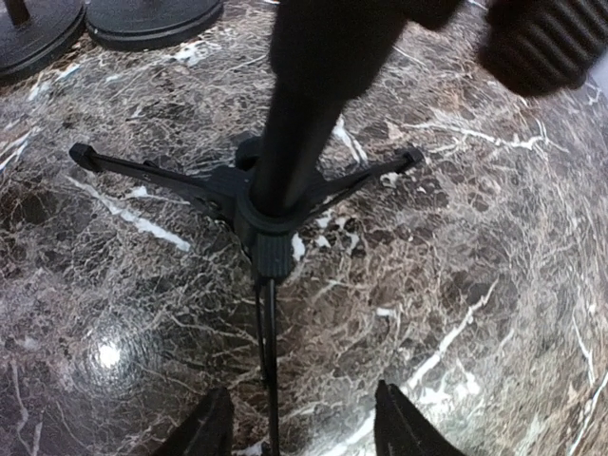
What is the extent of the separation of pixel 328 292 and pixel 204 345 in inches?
2.54

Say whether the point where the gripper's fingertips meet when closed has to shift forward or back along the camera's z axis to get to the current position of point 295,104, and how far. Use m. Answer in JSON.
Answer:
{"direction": "back", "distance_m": 0.039}

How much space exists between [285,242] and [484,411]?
16.4 cm

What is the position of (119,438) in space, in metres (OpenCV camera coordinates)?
(-0.081, 0.096, 0.113)

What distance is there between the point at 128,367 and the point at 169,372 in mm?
20

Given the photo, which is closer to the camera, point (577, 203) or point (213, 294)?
point (213, 294)

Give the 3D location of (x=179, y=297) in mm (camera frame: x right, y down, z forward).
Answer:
(-54, 32, 143)

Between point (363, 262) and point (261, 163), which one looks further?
point (363, 262)

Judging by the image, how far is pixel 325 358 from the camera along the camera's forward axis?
0.147 m

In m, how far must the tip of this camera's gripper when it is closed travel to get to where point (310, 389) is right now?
0.052

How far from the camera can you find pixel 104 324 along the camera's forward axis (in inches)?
5.14

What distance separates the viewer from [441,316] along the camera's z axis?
165 millimetres

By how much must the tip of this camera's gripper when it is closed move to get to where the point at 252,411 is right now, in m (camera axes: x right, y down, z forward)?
(-0.022, 0.029, 0.039)

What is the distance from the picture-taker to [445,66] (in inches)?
9.90

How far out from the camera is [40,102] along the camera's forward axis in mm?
161

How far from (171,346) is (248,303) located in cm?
4.2

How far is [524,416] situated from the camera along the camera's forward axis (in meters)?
0.153

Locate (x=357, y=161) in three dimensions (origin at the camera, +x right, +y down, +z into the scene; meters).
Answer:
(0.037, -0.040, 0.189)

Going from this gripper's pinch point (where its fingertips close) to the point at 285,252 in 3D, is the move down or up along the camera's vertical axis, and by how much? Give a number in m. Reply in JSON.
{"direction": "up", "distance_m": 0.047}

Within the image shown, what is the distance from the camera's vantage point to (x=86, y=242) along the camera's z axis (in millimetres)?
141

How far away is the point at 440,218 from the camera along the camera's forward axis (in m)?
0.188

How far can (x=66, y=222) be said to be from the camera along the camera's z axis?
142 millimetres

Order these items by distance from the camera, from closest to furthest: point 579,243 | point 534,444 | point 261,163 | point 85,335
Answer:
point 261,163, point 85,335, point 534,444, point 579,243

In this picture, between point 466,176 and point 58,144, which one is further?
point 466,176

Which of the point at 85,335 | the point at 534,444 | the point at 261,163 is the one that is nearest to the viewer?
the point at 261,163

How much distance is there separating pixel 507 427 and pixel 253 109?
0.841 feet

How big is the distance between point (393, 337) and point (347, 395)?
38 mm
